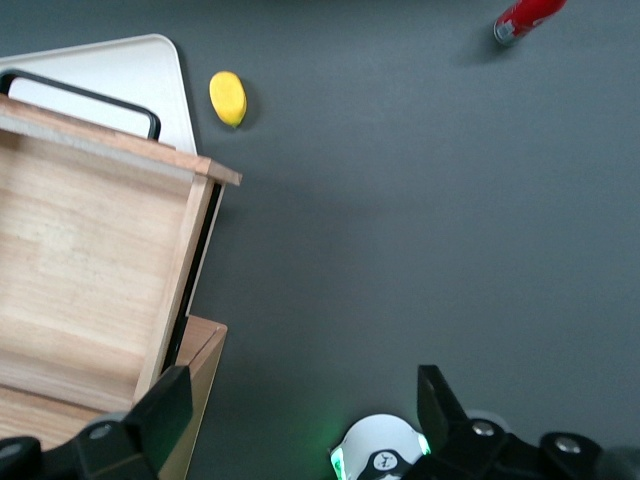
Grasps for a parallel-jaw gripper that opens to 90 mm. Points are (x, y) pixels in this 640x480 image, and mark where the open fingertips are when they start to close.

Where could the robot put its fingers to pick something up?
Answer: [[210, 106], [253, 97]]

